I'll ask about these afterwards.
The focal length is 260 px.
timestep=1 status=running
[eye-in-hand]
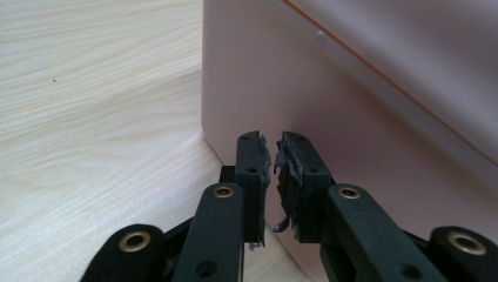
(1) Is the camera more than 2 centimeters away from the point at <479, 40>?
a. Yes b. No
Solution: a
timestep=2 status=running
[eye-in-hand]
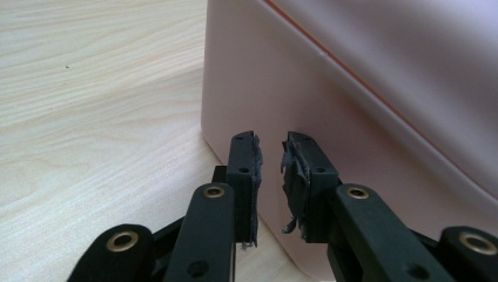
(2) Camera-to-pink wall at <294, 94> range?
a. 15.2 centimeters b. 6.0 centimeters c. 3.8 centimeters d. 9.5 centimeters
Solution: d
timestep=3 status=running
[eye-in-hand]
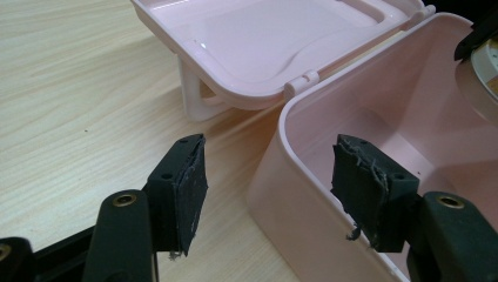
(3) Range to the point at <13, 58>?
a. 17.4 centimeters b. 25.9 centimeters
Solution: b
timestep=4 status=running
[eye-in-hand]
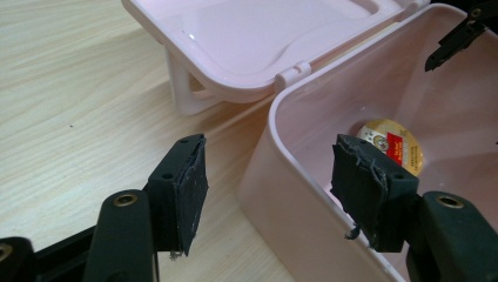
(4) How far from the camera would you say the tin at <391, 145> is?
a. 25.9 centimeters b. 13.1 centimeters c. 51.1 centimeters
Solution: a
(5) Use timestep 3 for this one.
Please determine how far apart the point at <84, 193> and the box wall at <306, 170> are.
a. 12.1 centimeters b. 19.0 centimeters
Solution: b
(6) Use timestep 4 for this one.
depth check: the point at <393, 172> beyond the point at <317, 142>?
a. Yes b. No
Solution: b
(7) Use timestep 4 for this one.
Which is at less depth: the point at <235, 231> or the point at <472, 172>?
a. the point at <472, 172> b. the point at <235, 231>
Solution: b
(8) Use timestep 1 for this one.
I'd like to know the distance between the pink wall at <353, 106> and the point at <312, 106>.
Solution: 1.5 centimeters
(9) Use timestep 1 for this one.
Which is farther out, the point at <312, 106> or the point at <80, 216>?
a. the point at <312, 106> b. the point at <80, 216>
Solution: b
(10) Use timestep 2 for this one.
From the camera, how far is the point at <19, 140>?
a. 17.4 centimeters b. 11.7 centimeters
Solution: a
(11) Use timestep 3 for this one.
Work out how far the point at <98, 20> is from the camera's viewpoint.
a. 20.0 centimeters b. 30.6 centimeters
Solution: b
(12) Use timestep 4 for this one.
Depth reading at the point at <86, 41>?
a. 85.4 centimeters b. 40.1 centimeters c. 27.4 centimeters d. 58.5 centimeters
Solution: c
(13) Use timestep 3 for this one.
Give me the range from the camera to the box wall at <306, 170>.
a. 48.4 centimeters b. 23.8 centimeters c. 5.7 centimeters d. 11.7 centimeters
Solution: d
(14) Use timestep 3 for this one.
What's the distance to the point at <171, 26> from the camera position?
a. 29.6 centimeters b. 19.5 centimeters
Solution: b
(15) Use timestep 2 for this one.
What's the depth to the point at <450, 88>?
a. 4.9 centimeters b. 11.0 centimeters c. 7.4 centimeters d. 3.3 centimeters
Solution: c
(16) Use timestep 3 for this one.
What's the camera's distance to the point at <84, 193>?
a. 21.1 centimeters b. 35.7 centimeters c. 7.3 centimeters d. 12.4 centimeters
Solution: a
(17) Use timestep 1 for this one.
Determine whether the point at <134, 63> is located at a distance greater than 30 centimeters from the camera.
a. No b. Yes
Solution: a
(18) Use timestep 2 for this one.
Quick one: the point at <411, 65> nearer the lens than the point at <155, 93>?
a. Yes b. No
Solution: a
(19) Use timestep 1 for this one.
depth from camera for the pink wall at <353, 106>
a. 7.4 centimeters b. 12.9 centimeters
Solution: a
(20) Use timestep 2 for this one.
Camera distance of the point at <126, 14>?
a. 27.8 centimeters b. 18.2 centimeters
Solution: a
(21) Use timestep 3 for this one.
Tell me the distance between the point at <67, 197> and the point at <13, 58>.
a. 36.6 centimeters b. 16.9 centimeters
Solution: b
